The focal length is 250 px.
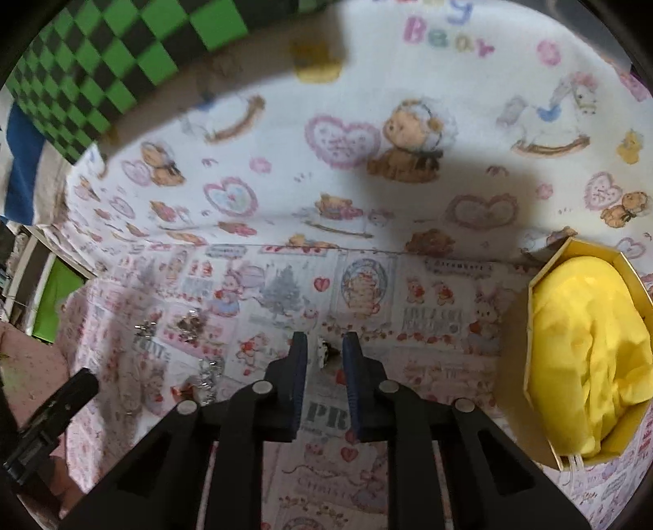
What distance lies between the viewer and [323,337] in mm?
142

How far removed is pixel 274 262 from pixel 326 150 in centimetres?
10.0

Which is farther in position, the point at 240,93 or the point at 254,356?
the point at 254,356

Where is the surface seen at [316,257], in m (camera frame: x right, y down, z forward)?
(-0.005, -0.012, 0.166)

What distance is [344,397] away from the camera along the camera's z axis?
122 millimetres

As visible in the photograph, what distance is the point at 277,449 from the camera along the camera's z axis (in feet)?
0.378

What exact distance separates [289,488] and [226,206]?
0.556 feet

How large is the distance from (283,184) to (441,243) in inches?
3.56

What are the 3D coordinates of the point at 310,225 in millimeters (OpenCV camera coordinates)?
(-8, -29, 144)

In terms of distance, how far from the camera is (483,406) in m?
0.099

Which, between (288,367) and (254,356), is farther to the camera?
(254,356)

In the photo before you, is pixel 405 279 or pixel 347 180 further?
pixel 405 279

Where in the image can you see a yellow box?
(547, 285)

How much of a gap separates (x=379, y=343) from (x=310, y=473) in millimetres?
84

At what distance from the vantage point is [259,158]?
10.0 cm

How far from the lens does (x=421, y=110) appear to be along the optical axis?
66mm

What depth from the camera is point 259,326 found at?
156 millimetres

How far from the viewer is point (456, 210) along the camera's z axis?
0.336 ft
